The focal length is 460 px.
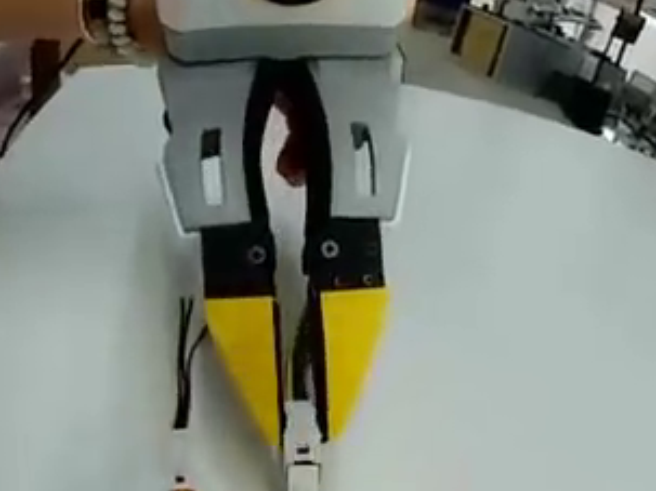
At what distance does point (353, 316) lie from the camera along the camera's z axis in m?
0.139

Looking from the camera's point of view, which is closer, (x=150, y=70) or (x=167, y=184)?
(x=167, y=184)

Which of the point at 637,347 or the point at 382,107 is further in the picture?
the point at 637,347

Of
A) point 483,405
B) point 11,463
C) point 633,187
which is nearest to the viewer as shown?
point 11,463

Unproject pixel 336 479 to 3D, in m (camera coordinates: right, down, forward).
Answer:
(0.004, 0.088, 0.158)

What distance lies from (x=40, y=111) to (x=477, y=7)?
18.127 ft

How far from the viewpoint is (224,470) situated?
0.498 ft

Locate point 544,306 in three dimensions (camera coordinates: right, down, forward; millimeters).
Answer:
(142, 35, 276)

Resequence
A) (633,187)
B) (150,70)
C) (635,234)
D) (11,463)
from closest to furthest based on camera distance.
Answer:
(11,463) < (635,234) < (150,70) < (633,187)

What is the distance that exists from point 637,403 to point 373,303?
0.208 meters

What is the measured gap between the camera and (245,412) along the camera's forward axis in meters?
0.175

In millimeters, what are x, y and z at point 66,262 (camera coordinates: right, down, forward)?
(-142, 5, 223)

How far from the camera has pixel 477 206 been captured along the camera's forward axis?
0.365 meters

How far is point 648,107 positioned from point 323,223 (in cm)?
593.7

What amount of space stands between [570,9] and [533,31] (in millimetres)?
992

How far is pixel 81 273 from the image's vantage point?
219 millimetres

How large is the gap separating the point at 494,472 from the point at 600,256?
265 millimetres

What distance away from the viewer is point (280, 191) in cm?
31.6

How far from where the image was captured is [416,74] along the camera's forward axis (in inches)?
156.53

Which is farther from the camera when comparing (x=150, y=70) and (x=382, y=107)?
(x=150, y=70)

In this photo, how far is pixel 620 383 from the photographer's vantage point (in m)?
0.233

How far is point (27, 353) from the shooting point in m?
0.171

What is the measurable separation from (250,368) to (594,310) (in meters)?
0.264
